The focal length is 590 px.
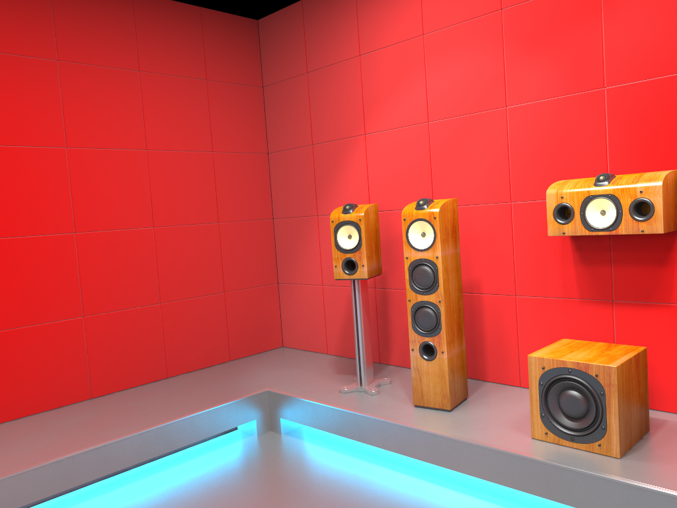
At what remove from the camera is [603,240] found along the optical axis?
279 cm

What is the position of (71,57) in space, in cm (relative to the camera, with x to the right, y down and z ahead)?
(-157, -116, 344)

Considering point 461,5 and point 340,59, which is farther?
point 340,59

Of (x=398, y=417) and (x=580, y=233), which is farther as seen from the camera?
(x=398, y=417)

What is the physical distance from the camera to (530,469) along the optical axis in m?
2.30

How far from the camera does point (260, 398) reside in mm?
3423

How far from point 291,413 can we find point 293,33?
2.60 metres

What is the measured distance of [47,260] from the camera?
3346 millimetres

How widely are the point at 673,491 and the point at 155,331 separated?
2.98m

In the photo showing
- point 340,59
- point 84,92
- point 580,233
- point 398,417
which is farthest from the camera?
point 340,59

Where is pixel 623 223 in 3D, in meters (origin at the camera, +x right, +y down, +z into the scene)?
(1.22, -0.13, 2.50)

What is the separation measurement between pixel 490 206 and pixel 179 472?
2.15 m

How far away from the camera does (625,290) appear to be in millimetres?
2745

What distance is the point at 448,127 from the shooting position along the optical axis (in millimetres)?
3335

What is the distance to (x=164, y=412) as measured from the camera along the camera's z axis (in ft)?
10.4

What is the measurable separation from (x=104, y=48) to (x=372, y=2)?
5.47 feet

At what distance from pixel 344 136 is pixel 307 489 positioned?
223 cm

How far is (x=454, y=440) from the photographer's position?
255 cm

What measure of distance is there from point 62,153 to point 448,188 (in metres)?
2.25

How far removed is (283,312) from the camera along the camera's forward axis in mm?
4536

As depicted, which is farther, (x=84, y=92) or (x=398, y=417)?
(x=84, y=92)

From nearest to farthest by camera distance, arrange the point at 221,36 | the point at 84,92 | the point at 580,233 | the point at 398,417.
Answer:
1. the point at 580,233
2. the point at 398,417
3. the point at 84,92
4. the point at 221,36

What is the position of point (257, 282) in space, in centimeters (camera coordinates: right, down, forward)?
(-61, 22, 441)
